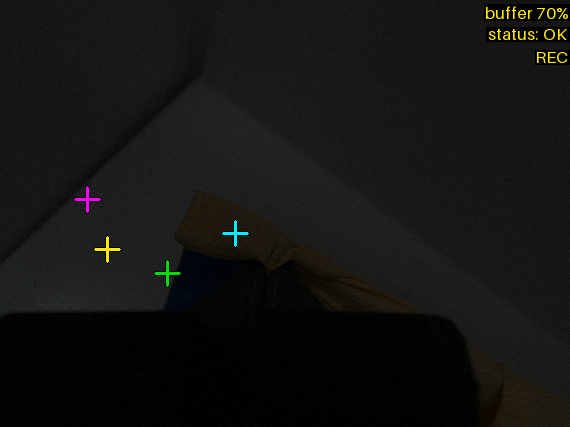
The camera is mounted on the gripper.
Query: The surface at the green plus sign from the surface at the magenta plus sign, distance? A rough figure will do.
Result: About 0.15m
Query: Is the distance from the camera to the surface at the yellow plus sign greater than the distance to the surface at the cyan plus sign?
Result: Yep
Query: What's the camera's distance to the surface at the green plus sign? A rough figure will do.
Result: About 0.50m
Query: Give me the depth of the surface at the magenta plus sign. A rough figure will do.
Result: About 0.49m
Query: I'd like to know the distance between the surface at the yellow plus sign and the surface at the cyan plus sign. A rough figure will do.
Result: About 0.41m
